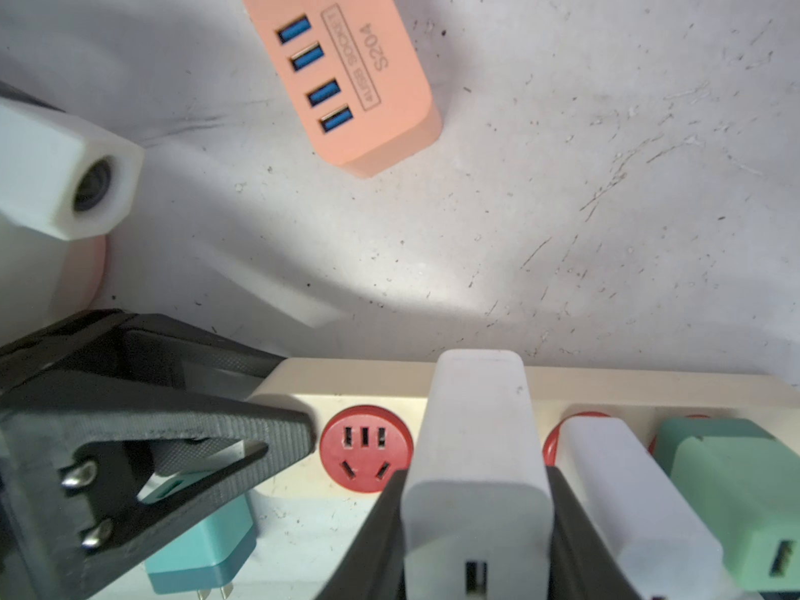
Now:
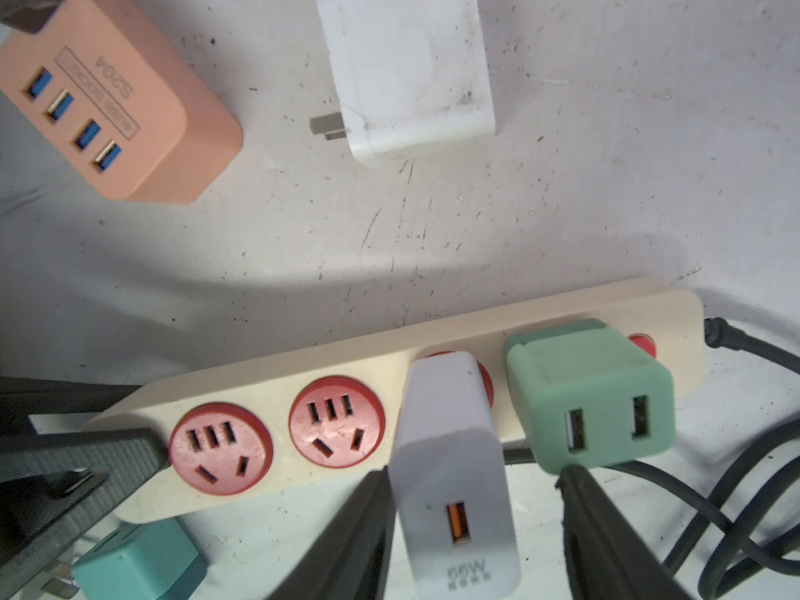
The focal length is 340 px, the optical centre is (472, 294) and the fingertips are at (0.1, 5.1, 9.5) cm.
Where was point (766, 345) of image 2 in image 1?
out of view
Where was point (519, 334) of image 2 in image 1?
[676, 417]
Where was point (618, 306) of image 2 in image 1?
[769, 410]
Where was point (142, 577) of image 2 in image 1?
[209, 542]
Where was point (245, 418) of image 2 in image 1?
[400, 428]
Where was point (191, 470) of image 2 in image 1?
[335, 462]
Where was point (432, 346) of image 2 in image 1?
[588, 405]
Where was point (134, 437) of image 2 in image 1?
[296, 420]
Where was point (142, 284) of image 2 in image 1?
[288, 241]
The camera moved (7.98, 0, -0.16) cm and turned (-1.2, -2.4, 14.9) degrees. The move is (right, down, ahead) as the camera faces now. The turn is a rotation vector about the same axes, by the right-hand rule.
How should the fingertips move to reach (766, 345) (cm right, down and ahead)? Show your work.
Match in image 1: out of view, so can't triangulate
Estimated depth ≈ 15.7 cm
Right of the camera ≈ 13.7 cm
Down from the camera ≈ 2.2 cm
From the fingertips = (right, down, depth) − fingertips = (13.7, 2.2, 15.7) − (0.1, 5.1, 9.5) = (13.6, -2.9, 6.2) cm
If I closed now, would that point be between the fingertips? no
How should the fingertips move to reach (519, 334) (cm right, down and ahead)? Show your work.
Match in image 1: (676, 417)
Lens distortion: small
With the camera's turn undone = (676, 417) rotated by (1.2, 2.4, -14.9) degrees = (719, 353)
Shift in x = 719 − 519 = 200 px
Pixels from centre = 719 − 472 = 247 px
Depth = (focal length × move right − pixels from centre × move ahead) ÷ shift = (340 × 7.98 − 247 × (-0.16)) ÷ 200 = (2713.2 − (-39.52)) ÷ 200 = 2752.72 ÷ 200 = 13.8 cm
Right of the camera = (x − centre x) × depth ÷ focal length = (519 − 472) × 13.8 ÷ 340 = 1.9 cm
Down from the camera = (y − centre y) × depth ÷ focal length = (334 − 294) × 13.8 ÷ 340 = 1.6 cm
From the fingertips = (right, down, depth) − fingertips = (1.9, 1.6, 13.8) − (0.1, 5.1, 9.5) = (1.8, -3.5, 4.3) cm
If I closed now, would that point be between the fingertips? no
